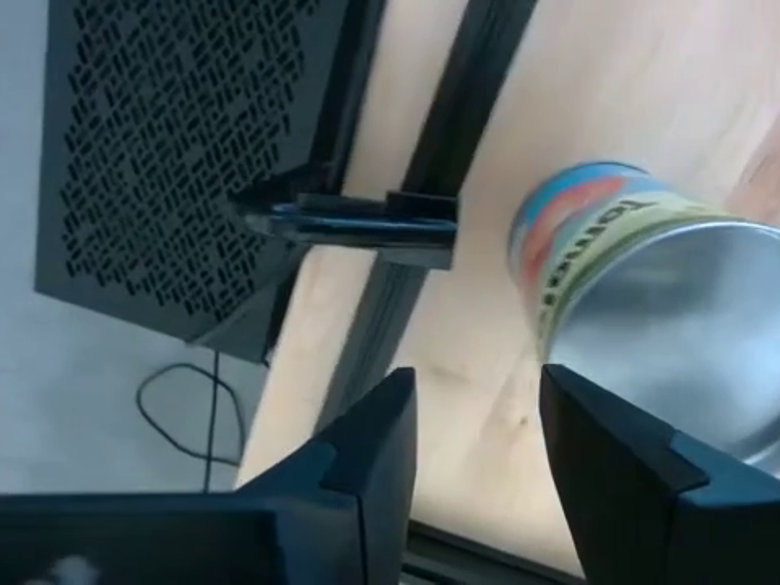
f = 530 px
How far must the jaws travel forward to reach the level of the can at pixel 684,317 in inches?
Answer: 0.2 inches.
To get the tool pointing straight at the can at pixel 684,317, which way do I go and by how much?
A: 1.7 inches to the left; 0.6 inches up B: 1.7 inches to the right; 0.6 inches up
Answer: B
